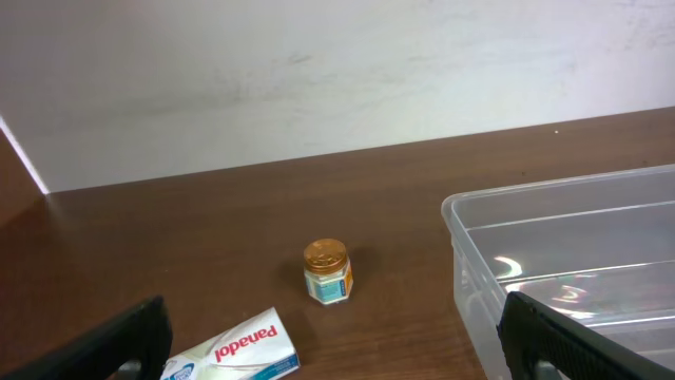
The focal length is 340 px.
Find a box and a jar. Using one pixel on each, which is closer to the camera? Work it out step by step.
Box: pixel (237, 352), depth ≈ 25.9 cm
Jar: pixel (328, 271), depth ≈ 30.5 cm
Depths: 25.9 < 30.5
Answer: box
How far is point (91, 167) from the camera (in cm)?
64.3
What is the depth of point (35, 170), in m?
0.641
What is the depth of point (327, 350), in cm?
28.1
